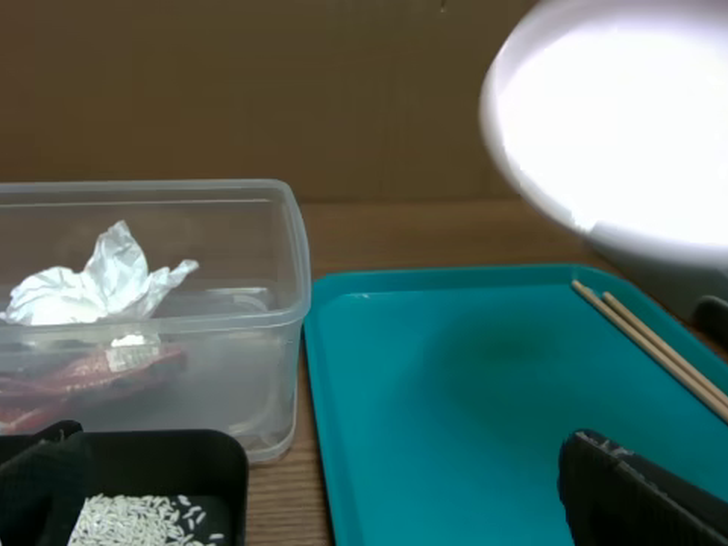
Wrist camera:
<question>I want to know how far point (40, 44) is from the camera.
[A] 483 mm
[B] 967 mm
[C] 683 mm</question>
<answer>[A] 483 mm</answer>
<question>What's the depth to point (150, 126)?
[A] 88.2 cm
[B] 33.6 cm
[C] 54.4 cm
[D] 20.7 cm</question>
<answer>[C] 54.4 cm</answer>
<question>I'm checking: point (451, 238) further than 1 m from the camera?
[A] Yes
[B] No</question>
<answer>[B] No</answer>
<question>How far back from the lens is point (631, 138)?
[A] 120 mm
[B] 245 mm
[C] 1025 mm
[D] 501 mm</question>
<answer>[B] 245 mm</answer>
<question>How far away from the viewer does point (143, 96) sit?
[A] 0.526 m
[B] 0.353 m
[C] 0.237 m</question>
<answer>[A] 0.526 m</answer>
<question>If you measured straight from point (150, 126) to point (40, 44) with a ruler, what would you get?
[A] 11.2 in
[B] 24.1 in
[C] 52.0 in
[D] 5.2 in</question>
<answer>[D] 5.2 in</answer>
